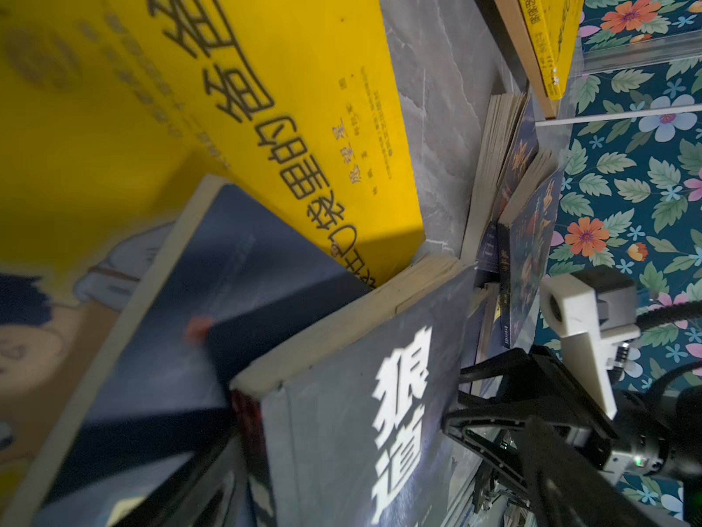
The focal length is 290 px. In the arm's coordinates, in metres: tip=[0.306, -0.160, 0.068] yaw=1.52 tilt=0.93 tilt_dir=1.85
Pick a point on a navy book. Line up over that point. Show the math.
Navy book: at (243, 266)
Where the gripper would land: (344, 412)
Error right in the picture ≈ -0.024 m
Error up in the picture ≈ 0.052 m
Picture right, in the arm's axes = (cos(yaw), sin(yaw)) = (cos(1.52), sin(1.52)) = (0.051, 0.999)
Picture up, in the arm's axes = (-sin(yaw), cos(yaw)) = (-0.999, 0.051)
Move = error right × picture right + error up × picture up = -0.024 × (0.051, 0.999) + 0.052 × (-0.999, 0.051) = (-0.053, -0.021) m
Target = tip + move = (0.306, -0.160) + (-0.053, -0.021) = (0.253, -0.181) m
Length of the move = √((-0.053)² + (-0.021)²) = 0.057 m
Lined up before the move (within 0.02 m)? 0.057 ≥ 0.02, so no
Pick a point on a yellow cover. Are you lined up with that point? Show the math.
Yellow cover: at (553, 17)
Where the gripper would land: (344, 412)
Error right in the picture ≈ 0.194 m
Error up in the picture ≈ 0.188 m
Picture right, in the arm's axes = (cos(yaw), sin(yaw)) = (cos(1.52), sin(1.52)) = (0.051, 0.999)
Picture up, in the arm's axes = (-sin(yaw), cos(yaw)) = (-0.999, 0.051)
Move = error right × picture right + error up × picture up = 0.194 × (0.051, 0.999) + 0.188 × (-0.999, 0.051) = (-0.178, 0.203) m
Target = tip + move = (0.306, -0.160) + (-0.178, 0.203) = (0.128, 0.043) m
Length of the move = √((-0.178)² + 0.203²) = 0.270 m
Lined up (within 0.02 m)? 0.270 ≥ 0.02, so no
